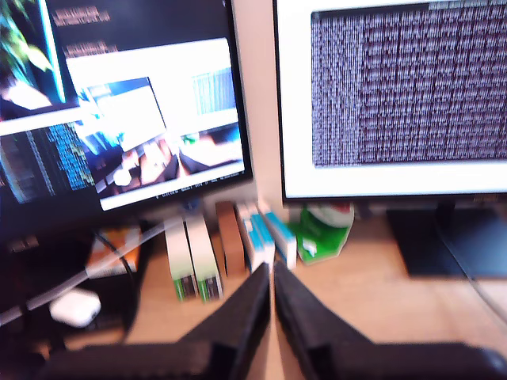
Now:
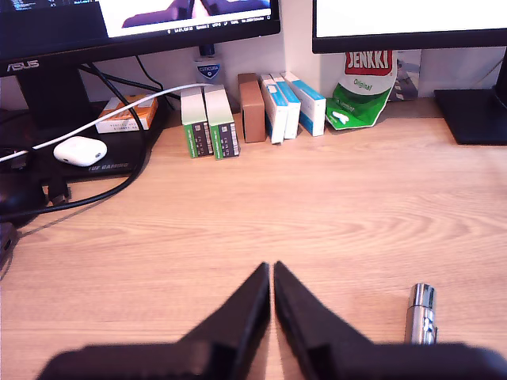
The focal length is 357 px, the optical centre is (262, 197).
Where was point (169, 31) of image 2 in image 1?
[157, 197]
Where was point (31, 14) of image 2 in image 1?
[34, 204]
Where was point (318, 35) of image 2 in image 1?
[288, 195]
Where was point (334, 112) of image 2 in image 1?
[304, 243]
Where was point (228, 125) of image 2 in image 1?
[214, 279]
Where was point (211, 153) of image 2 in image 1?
[198, 297]
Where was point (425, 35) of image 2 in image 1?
[374, 195]
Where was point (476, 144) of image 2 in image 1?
[424, 278]
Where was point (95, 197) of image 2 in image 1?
hidden
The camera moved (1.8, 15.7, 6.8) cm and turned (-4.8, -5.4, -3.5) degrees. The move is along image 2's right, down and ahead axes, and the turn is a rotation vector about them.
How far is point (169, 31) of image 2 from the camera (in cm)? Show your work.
Same point in image 1: (157, 197)
Lens distortion: small
Corrected for the turn = (157, 197) rotated by (4.8, 5.4, 3.5) degrees = (193, 162)
Shift in y = 162 - 31 = 131 px
Pixels from centre = 162 - 197 = -35 px
Depth = (focal length * move down - pixels from centre * move ahead) / shift = (357 * 15.7 - (-35) * 6.8) / 131 = (5604.9 - (-238)) / 131 = 5842.9 / 131 = 44.6 cm
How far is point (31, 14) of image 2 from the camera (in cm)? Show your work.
Same point in image 1: (34, 204)
Lens distortion: small
Corrected for the turn = (34, 204) rotated by (4.8, 5.4, 3.5) degrees = (79, 162)
Shift in y = 162 - 14 = 148 px
Pixels from centre = 162 - 197 = -35 px
Depth = (focal length * move down - pixels from centre * move ahead) / shift = (357 * 15.7 - (-35) * 6.8) / 148 = (5604.9 - (-238)) / 148 = 5842.9 / 148 = 39.5 cm
